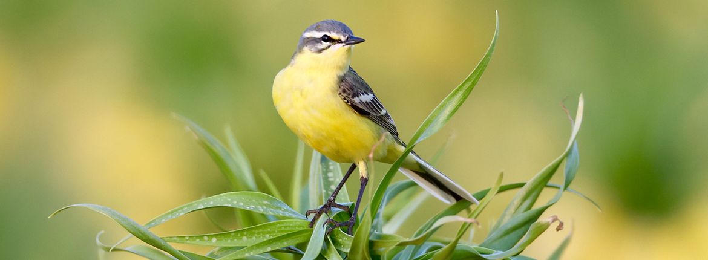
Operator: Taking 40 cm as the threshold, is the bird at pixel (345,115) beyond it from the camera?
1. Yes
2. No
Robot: 1. Yes
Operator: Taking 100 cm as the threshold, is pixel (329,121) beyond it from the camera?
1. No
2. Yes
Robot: 1. No
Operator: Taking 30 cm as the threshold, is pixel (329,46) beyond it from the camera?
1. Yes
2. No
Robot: 1. Yes
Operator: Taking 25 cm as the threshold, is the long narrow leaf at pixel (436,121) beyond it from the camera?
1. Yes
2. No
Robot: 1. Yes
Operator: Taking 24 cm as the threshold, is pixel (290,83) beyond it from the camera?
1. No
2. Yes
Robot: 2. Yes
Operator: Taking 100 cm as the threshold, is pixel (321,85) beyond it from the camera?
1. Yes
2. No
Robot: 2. No
